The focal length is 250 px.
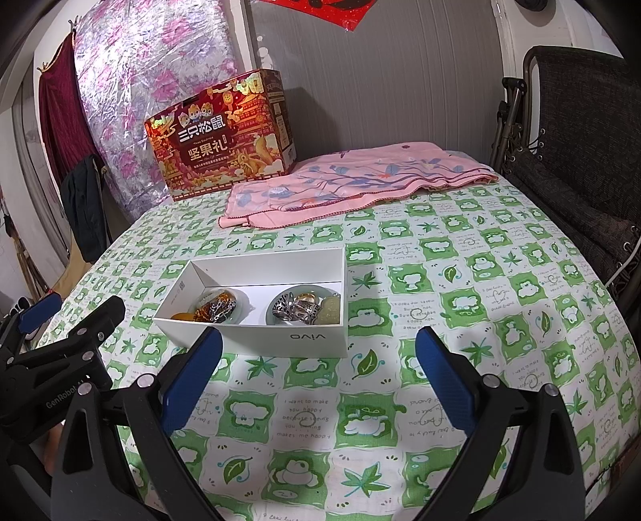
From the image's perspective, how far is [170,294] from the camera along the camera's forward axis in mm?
227

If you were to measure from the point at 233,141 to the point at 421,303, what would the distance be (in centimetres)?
55.1

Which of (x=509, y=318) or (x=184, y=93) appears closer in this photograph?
(x=509, y=318)

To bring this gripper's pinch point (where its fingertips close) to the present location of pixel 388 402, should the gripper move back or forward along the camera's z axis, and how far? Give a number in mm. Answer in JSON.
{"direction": "forward", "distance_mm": 24}

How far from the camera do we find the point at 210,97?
45.2 cm

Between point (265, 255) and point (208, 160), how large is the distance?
47.5cm

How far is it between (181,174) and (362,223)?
1.849ft

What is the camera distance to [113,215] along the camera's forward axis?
2.722 feet

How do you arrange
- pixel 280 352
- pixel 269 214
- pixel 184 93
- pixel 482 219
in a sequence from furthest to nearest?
1. pixel 184 93
2. pixel 269 214
3. pixel 482 219
4. pixel 280 352

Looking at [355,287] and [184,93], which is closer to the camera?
[355,287]

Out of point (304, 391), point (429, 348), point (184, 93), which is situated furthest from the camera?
point (184, 93)

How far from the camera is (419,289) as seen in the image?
233 mm

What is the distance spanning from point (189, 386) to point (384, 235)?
0.952 ft

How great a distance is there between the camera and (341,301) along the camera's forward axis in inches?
7.23

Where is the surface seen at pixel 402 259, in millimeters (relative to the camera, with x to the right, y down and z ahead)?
(96, -4, 272)

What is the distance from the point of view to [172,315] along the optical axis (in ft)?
0.739

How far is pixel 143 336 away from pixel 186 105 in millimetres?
555

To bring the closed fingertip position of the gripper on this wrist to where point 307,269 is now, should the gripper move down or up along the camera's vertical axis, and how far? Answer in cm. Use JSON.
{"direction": "up", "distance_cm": 3.0}

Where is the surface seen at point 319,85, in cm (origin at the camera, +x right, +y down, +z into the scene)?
(0.1, -52.3, 58.9)

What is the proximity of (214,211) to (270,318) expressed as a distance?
0.352m

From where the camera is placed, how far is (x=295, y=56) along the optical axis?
0.535 meters

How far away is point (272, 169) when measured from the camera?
57.1 centimetres

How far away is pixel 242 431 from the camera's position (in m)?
0.149

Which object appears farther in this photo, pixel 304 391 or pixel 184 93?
pixel 184 93

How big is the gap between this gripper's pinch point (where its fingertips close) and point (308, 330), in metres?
0.045

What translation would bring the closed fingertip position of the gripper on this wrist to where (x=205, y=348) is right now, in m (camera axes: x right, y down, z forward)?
(-0.045, -0.004, -0.045)

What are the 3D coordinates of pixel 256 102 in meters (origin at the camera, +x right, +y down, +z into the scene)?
(-0.141, -0.364, 0.461)
